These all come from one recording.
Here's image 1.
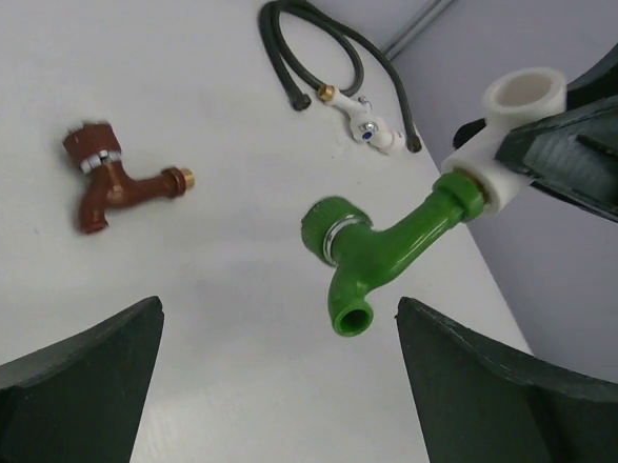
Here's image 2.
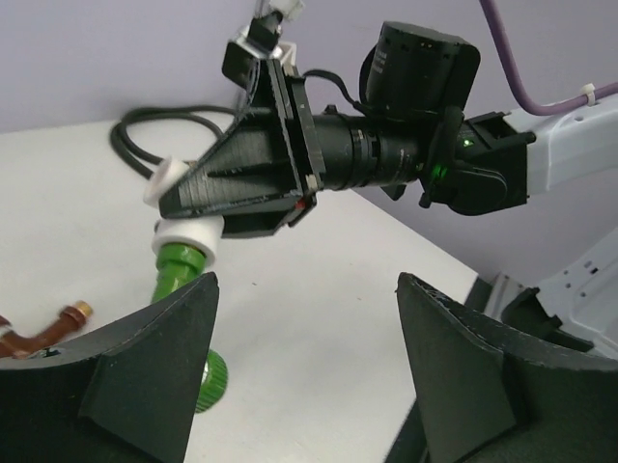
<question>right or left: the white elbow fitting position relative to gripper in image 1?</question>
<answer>Right</answer>
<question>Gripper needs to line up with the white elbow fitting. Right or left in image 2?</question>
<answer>Left</answer>
